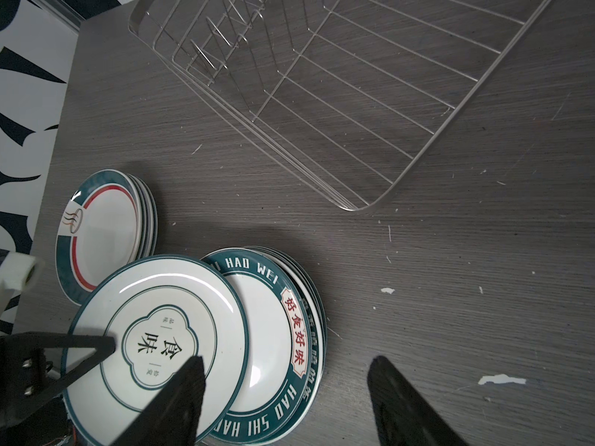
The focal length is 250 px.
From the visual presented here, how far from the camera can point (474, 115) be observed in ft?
0.874

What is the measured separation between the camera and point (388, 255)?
0.272 metres

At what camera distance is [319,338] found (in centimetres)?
23.6

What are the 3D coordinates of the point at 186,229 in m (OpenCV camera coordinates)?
(-0.170, 0.010, 0.377)

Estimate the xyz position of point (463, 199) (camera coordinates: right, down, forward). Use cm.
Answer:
(16.6, -2.2, 25.7)

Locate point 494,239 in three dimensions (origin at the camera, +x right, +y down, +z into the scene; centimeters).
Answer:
(18.6, 1.5, 24.3)

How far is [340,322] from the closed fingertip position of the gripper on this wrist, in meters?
0.198

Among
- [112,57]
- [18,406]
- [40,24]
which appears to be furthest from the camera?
[40,24]

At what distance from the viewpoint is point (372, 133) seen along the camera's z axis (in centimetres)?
30.1

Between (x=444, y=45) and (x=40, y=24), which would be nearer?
(x=444, y=45)

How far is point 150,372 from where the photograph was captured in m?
0.257

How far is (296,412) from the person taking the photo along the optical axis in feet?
0.754

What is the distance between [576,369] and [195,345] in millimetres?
338

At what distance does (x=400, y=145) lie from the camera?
0.940 ft

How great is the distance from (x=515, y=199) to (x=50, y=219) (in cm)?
78.4

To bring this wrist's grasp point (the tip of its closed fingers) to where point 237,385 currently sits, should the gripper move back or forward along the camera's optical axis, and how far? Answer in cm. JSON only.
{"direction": "forward", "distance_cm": 15.1}

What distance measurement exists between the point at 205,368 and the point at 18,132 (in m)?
0.702

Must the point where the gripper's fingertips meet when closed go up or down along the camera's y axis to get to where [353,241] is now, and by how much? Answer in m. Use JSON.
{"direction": "up", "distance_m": 0.032}

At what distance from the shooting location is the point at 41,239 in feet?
1.688

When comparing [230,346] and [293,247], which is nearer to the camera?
[230,346]

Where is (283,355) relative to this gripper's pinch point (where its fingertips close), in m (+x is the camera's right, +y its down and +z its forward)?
(-0.010, 0.075, 0.159)

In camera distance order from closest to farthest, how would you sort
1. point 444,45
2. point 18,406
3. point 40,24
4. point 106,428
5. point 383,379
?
point 383,379
point 18,406
point 106,428
point 444,45
point 40,24

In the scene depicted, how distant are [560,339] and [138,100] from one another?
65.9cm

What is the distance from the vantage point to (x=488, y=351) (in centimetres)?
23.0

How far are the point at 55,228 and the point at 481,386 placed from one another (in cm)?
73.3

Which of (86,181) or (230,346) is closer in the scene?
(230,346)

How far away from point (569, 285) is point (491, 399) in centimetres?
11.3
